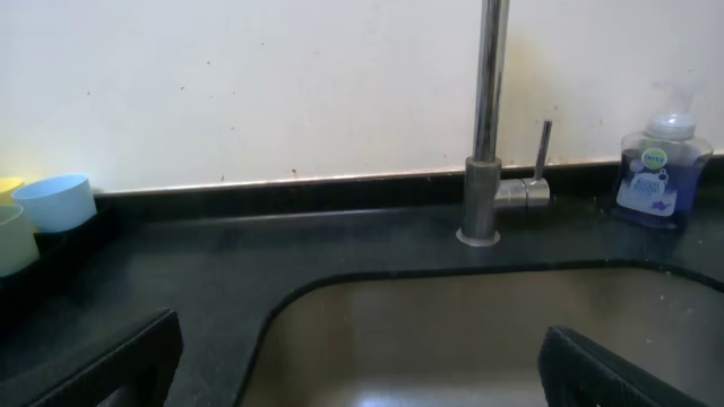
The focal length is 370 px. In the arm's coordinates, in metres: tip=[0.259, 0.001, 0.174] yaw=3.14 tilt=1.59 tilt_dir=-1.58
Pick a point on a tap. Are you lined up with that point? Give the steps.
Tap: at (488, 113)
Going straight down, the gripper lands: below the picture
Gap right in the picture ≈ 0.119 m
Gap up in the picture ≈ 0.297 m
Picture right, in the arm's axes = (cos(yaw), sin(yaw)) = (cos(3.14), sin(3.14)) = (-1.000, 0.002)
Picture up, in the arm's axes = (-sin(yaw), cos(yaw)) = (-0.002, -1.000)
Move = gap right × picture right + gap up × picture up = 0.119 × (-1.000, 0.002) + 0.297 × (-0.002, -1.000) = (-0.120, -0.297) m
Goal = tip + move = (0.259, 0.001) + (-0.120, -0.297) = (0.139, -0.296) m
Length of the move = √((-0.120)² + (-0.297)²) = 0.320 m
Lined up (within 0.02 m)? 0.320 ≥ 0.02, so no
